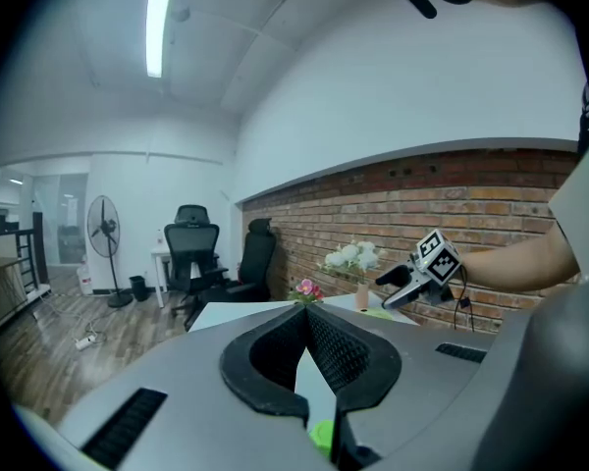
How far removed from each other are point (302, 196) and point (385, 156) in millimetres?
722

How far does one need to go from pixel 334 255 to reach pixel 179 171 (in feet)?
8.81

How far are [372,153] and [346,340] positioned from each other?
2.416ft

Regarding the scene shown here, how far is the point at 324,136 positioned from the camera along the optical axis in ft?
2.59

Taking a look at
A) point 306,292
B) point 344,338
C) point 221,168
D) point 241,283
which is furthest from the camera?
point 221,168

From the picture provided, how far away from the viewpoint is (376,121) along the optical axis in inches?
20.75

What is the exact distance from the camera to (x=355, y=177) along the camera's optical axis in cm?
79.9

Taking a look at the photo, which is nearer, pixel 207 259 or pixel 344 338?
pixel 344 338

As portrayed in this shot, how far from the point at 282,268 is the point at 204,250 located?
2.732ft

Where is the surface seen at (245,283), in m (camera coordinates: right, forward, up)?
(-0.493, 1.447, -0.482)

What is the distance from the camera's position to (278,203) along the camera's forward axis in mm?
1510

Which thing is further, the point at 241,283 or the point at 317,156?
the point at 241,283

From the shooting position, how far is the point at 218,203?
2.38m

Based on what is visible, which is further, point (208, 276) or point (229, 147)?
point (229, 147)

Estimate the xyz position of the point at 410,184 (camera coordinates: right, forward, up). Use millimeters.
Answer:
(539, 559, 235)

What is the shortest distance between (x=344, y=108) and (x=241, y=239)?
2.39 meters

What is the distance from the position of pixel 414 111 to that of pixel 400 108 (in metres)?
0.07

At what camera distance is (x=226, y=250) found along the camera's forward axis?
249.5 centimetres

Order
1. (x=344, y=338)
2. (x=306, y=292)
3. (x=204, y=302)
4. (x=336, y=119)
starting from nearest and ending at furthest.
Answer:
(x=344, y=338), (x=306, y=292), (x=336, y=119), (x=204, y=302)

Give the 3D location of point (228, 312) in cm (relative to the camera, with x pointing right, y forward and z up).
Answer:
(-27.5, 55.4, -31.8)

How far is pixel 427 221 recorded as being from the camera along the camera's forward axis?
0.51 m

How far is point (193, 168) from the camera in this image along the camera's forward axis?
2078mm

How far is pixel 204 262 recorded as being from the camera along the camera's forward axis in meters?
1.43
